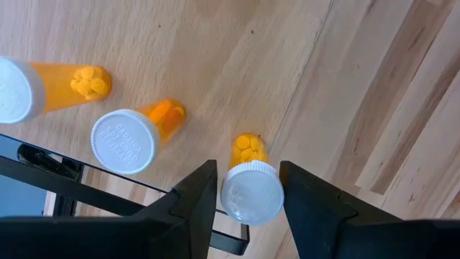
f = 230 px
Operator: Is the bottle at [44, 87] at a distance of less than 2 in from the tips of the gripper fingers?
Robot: nope
